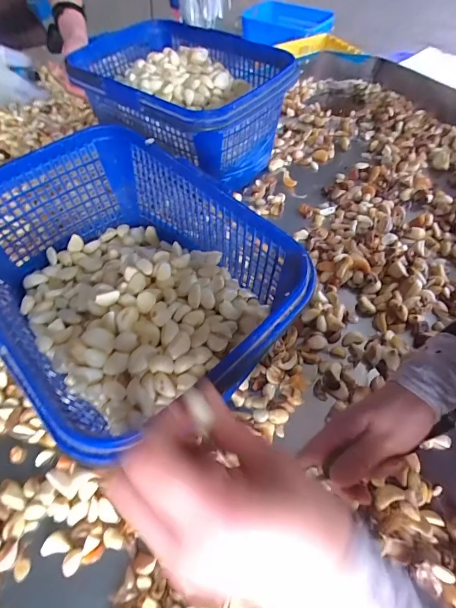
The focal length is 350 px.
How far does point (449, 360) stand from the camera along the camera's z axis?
0.295 meters

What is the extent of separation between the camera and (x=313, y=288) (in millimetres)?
278

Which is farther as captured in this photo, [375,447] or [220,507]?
[375,447]

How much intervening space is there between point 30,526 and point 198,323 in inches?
10.16

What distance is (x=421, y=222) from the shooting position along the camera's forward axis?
55.3 centimetres

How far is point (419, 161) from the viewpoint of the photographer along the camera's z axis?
635 mm

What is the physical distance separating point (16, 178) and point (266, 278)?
29.1 centimetres

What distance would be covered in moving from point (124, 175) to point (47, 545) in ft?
1.366

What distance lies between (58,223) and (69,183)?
52mm

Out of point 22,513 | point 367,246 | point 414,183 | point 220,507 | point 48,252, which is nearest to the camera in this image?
point 220,507

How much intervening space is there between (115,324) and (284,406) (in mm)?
210

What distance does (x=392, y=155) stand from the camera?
2.114ft

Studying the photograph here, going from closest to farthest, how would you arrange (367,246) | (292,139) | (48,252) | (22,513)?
(22,513), (48,252), (367,246), (292,139)

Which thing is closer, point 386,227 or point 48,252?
point 48,252

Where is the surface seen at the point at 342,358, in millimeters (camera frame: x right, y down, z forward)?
(144, 68, 433)

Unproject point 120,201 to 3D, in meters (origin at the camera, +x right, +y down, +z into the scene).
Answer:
(-0.152, -0.144, 0.487)

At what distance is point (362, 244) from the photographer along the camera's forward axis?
524mm

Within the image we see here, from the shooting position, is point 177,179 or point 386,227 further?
point 386,227

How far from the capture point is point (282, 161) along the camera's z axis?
2.148ft

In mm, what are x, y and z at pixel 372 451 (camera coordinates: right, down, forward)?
(115, 118, 276)

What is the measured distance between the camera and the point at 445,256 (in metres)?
0.524

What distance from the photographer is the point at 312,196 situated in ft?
1.957
